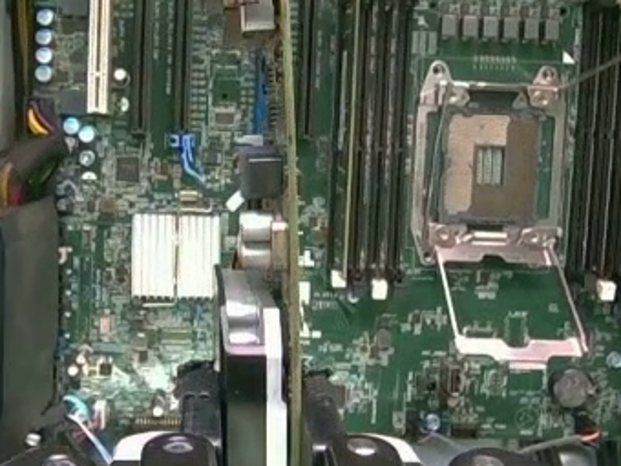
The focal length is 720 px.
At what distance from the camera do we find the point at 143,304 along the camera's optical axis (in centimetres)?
35.7

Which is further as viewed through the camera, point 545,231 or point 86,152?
point 545,231

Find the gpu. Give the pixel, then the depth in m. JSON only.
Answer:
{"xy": [251, 342], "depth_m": 0.137}

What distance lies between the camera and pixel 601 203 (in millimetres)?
387

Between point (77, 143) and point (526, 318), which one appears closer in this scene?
point (77, 143)

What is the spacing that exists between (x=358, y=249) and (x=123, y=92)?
0.14m

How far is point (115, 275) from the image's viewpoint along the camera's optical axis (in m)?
0.36

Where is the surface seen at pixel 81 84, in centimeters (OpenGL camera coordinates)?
(-11.3, 7.3, -33.9)

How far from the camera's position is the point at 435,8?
0.36m

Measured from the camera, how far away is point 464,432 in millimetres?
394

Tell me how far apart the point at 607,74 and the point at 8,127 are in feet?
0.97

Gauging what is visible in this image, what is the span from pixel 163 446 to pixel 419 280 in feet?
0.92

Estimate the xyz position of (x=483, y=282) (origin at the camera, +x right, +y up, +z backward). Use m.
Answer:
(0.087, -0.024, -0.386)

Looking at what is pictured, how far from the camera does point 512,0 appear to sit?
0.37 m

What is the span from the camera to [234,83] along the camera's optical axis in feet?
1.15

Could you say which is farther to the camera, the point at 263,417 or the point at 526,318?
the point at 526,318

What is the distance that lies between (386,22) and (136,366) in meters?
0.21

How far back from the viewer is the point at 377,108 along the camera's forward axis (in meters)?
0.36
